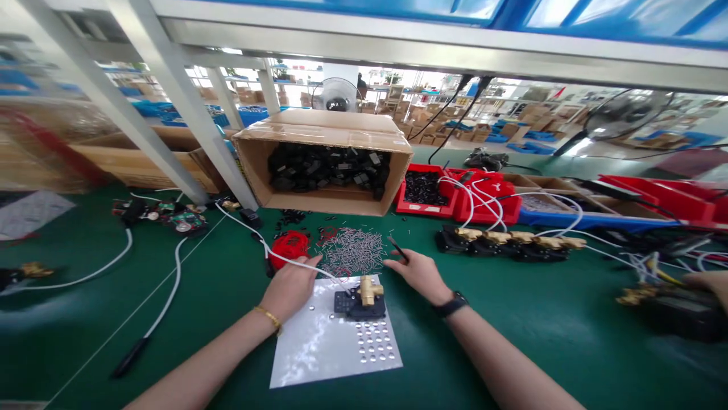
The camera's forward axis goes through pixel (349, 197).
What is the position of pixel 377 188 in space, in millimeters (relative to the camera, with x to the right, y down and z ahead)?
(93, -39, 579)

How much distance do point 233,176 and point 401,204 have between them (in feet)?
1.486

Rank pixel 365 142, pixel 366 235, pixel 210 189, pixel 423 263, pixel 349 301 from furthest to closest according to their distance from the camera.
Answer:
pixel 210 189
pixel 366 235
pixel 365 142
pixel 423 263
pixel 349 301

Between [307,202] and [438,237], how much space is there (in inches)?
15.88

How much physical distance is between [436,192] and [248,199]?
0.560 meters

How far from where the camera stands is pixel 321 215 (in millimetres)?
520

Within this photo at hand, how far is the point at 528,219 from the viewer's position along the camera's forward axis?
0.519m

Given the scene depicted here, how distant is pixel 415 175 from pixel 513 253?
15.33 inches

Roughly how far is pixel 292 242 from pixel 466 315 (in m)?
0.360

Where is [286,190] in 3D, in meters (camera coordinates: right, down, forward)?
(-0.219, -0.034, 0.610)

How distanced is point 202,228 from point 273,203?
0.613 feet

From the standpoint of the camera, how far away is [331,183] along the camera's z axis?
2.094 feet

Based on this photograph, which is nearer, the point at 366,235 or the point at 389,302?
the point at 389,302

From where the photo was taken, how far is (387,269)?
15.27 inches

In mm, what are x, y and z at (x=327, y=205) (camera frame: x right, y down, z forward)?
(-69, 33, 558)

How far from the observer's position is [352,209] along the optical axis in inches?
21.61

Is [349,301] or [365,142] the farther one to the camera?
[365,142]

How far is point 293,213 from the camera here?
518mm

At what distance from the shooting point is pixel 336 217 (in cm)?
51.8

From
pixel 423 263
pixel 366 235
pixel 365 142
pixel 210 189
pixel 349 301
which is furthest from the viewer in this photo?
pixel 210 189

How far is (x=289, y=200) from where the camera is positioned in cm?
56.7

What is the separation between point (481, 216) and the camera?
1.675ft

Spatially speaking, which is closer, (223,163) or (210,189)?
(223,163)
